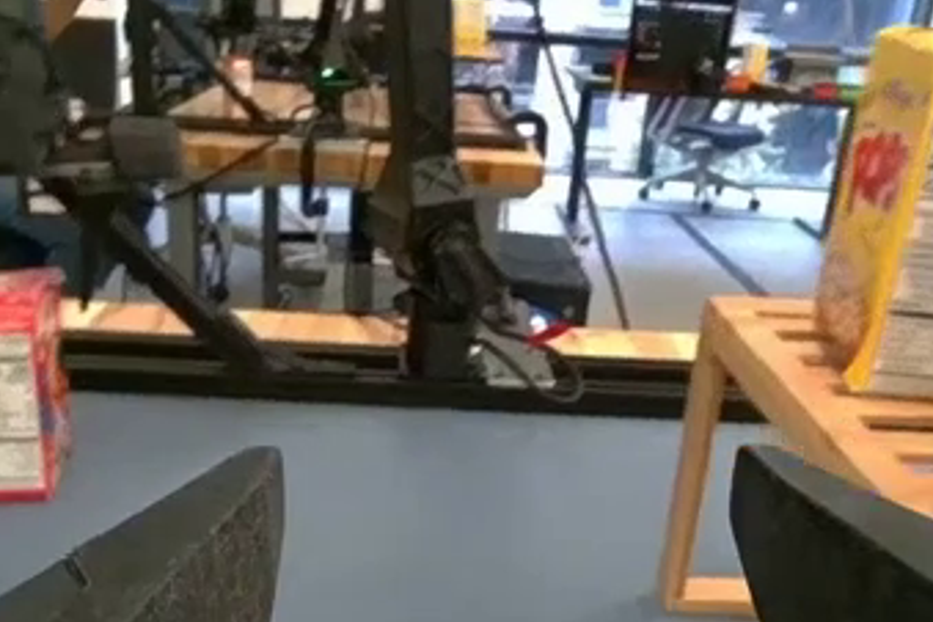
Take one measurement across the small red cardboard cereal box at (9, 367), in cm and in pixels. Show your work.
True span ≈ 12.9 cm
Opposite edges: (5, 274), (17, 500)
Apparent span = √((17 - 5)² + (500 - 274)²) = 226 px
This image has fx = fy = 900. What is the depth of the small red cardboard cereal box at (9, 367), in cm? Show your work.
Depth = focal length × true span / apparent span = 900 × 12.9 / 226 = 51.4 cm
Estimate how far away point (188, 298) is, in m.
0.64
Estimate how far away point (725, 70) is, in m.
3.71
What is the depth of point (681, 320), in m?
3.06
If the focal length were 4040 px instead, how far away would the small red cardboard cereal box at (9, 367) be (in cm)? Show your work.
Depth = focal length × true span / apparent span = 4040 × 12.9 / 226 = 230.6 cm
